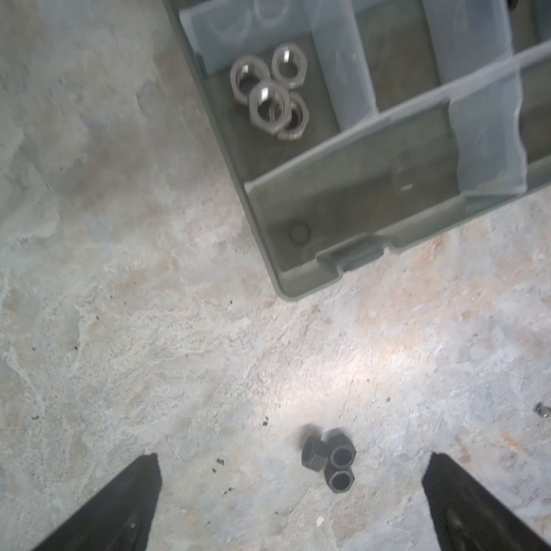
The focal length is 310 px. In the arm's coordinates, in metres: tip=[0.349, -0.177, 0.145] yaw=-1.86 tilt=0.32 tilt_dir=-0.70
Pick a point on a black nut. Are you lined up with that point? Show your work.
Black nut: at (315, 450)
Where the gripper would land: (266, 331)
Error right in the picture ≈ 0.036 m
Error up in the picture ≈ -0.084 m
Picture right, in the arm's axes = (cos(yaw), sin(yaw)) = (cos(-1.86), sin(-1.86)) = (-0.285, -0.958)
Picture up, in the arm's axes = (-sin(yaw), cos(yaw)) = (0.958, -0.285)
Move = error right × picture right + error up × picture up = 0.036 × (-0.285, -0.958) + (-0.084) × (0.958, -0.285) = (-0.091, -0.011) m
New position = tip + move = (0.349, -0.177) + (-0.091, -0.011) = (0.258, -0.188) m
Length of the move = √((-0.091)² + (-0.011)²) = 0.092 m
Lined up (within 0.02 m)? 0.092 ≥ 0.02, so no
